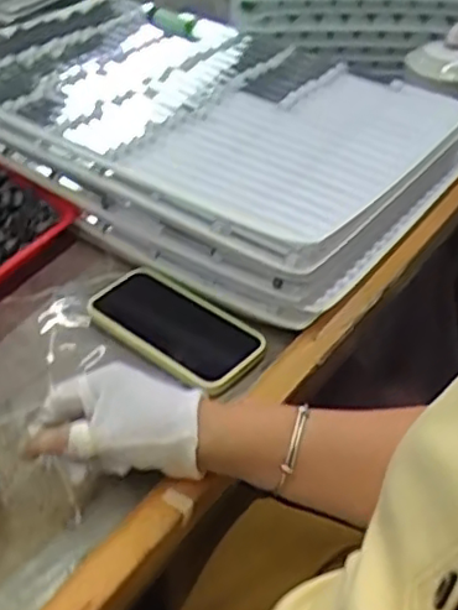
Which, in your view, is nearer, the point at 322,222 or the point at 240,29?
the point at 322,222

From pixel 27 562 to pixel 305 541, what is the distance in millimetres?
209

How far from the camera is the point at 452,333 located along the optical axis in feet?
3.323

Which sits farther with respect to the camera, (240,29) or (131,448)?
(240,29)

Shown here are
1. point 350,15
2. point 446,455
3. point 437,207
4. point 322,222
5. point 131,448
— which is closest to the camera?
point 446,455

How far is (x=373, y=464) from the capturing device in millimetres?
476

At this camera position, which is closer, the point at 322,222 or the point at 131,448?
the point at 131,448

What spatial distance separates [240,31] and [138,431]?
58.3 cm

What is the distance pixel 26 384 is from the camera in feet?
1.949

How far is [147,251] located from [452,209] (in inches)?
12.28

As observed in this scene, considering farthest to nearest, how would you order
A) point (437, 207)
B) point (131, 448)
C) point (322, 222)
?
point (437, 207) → point (322, 222) → point (131, 448)

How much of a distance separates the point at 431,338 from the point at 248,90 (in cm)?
41.7

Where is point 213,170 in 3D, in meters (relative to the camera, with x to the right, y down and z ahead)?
(-0.015, -0.122, 0.686)

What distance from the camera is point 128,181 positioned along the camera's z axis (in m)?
0.658

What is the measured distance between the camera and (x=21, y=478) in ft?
1.671

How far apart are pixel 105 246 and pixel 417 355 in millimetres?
478

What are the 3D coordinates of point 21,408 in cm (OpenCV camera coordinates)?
(-16.6, 8.3, 57.4)

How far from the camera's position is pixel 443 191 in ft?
2.514

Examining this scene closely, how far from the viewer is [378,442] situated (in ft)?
1.575

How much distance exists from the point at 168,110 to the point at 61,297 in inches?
8.82

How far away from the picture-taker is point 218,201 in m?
0.639

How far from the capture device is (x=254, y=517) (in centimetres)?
57.3

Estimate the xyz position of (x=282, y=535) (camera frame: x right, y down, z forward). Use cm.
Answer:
(4.2, 17.7, 55.7)
